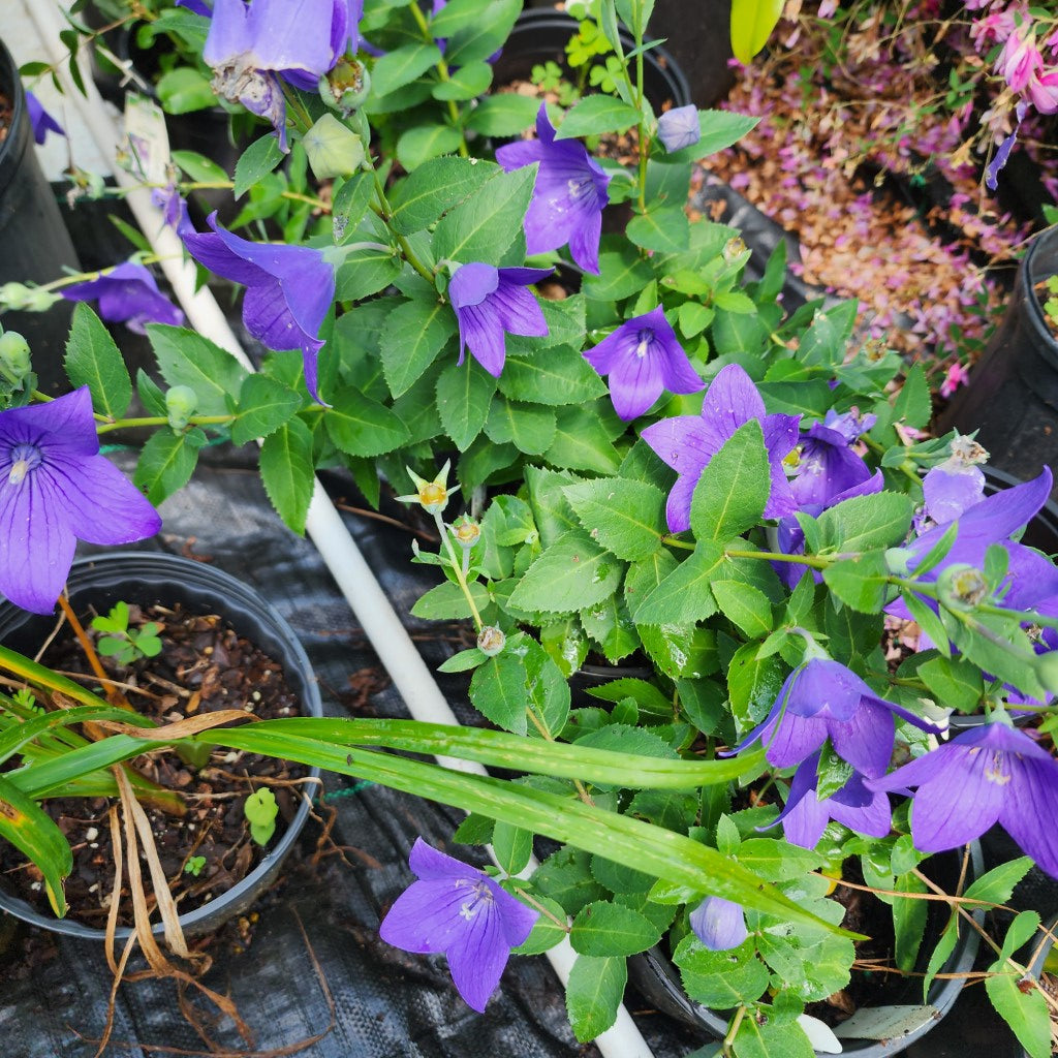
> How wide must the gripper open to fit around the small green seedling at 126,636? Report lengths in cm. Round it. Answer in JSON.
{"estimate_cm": 3}
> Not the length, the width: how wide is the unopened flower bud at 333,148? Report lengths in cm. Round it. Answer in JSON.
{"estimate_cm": 2}
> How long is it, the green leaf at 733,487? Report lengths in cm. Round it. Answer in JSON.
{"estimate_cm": 4}
